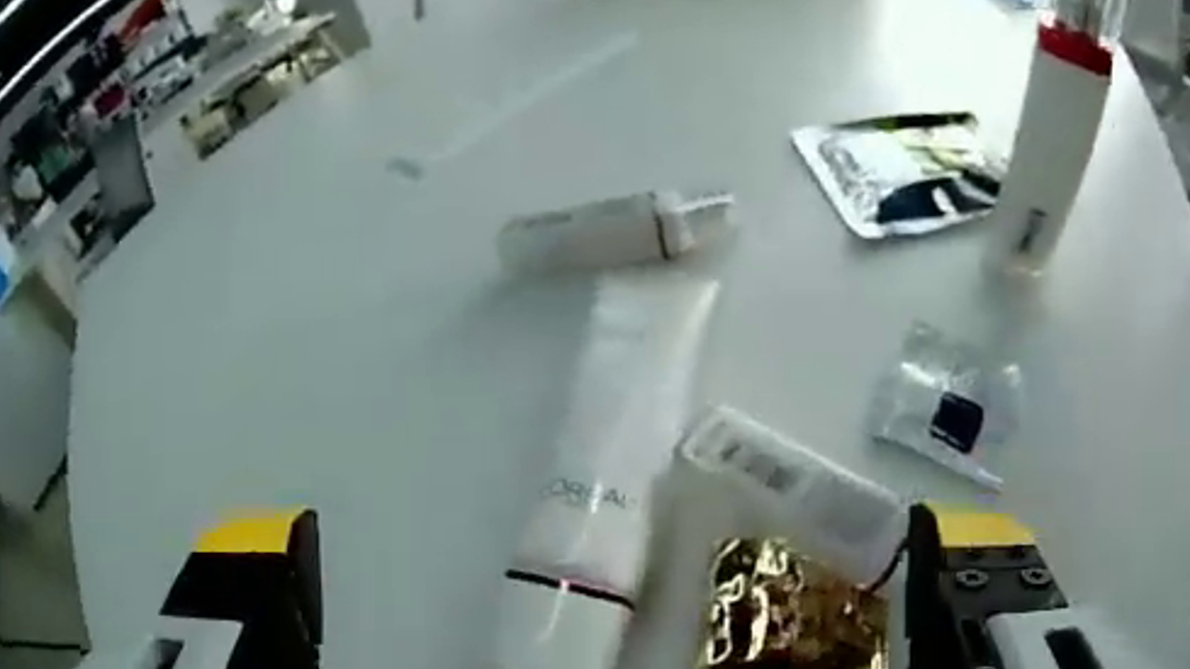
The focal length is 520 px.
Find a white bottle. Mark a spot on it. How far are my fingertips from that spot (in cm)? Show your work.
Where the fingertips would meet: at (590, 494), depth ≈ 12.4 cm
White bottle: at (658, 225), depth ≈ 24.9 cm
Ahead = object depth − fingertip depth = 24.9 − 12.4 = 12.5 cm
Right of the fingertips ≈ 3.1 cm
Down from the fingertips ≈ -8.5 cm
Straight-line distance = √(ahead² + right² + down²) = √(12.5² + 3.1² + (-8.5)²) = 15.4 cm
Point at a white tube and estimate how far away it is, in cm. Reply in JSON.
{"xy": [573, 582], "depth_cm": 13.7}
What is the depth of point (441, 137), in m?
0.43
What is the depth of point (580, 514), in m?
0.15
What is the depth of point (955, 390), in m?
0.17
